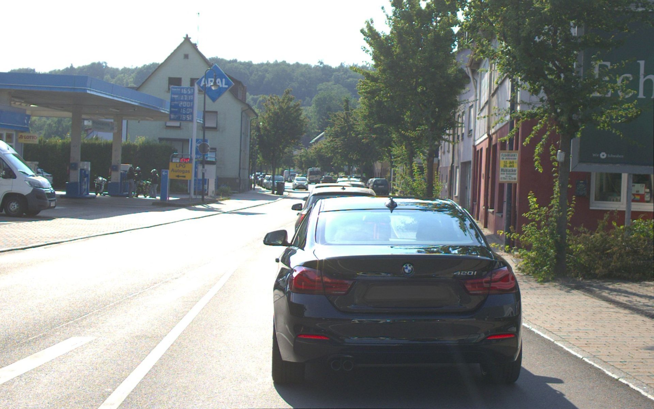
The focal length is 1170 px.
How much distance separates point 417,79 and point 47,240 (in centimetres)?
1408

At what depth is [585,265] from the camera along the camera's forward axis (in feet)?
60.0

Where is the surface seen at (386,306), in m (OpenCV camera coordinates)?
(0.40, 0.68, 7.57)

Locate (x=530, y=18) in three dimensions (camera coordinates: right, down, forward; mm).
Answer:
(3109, -2738, 17676)

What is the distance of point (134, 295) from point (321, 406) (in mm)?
7846

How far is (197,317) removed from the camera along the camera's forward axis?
12.9 m

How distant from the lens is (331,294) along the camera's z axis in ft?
24.8

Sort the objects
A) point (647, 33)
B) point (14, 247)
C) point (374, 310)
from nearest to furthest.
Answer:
point (374, 310), point (647, 33), point (14, 247)

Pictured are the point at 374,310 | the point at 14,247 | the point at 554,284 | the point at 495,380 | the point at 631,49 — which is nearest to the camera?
the point at 374,310

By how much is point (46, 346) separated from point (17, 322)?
1.91 m

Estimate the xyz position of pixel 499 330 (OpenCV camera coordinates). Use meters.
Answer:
(1.13, 0.83, 7.57)

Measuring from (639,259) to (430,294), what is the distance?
11145 millimetres

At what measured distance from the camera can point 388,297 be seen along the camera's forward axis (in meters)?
7.57

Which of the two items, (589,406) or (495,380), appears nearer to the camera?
(589,406)

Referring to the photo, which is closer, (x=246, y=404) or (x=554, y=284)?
(x=246, y=404)

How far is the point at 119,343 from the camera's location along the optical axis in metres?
10.8

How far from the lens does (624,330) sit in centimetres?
1201

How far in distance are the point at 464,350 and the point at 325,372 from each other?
90 cm

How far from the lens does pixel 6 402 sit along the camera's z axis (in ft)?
25.9

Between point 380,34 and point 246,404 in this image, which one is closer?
point 246,404

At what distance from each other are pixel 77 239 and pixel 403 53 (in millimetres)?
12571

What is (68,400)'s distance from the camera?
795 cm

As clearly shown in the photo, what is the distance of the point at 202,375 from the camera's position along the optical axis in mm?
9040
